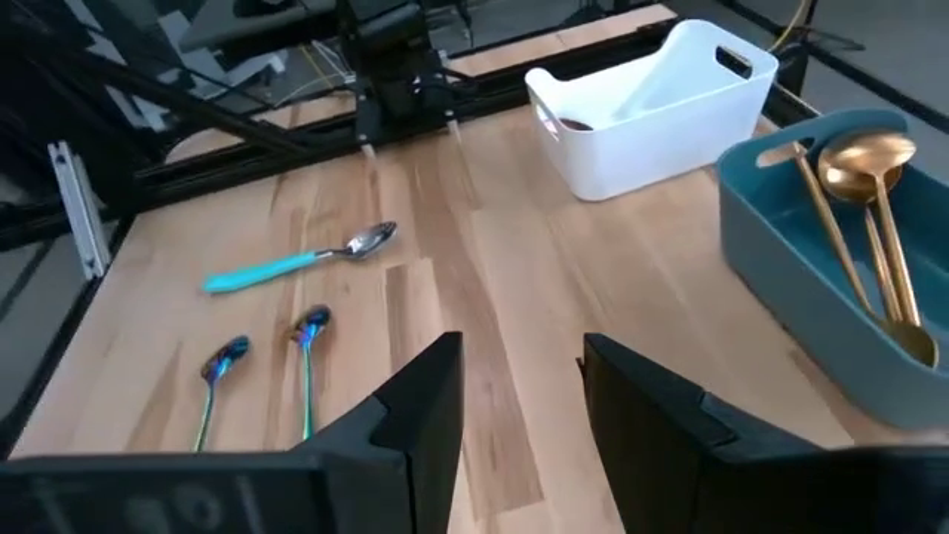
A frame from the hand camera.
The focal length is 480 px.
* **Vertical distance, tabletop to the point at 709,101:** 7 cm
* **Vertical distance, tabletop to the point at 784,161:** 6 cm
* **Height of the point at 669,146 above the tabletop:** 4 cm
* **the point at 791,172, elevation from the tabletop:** 5 cm
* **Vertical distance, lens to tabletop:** 30 cm
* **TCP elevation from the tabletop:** 21 cm
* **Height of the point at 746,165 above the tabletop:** 6 cm
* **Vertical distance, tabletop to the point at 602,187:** 2 cm
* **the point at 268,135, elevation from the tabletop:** 5 cm
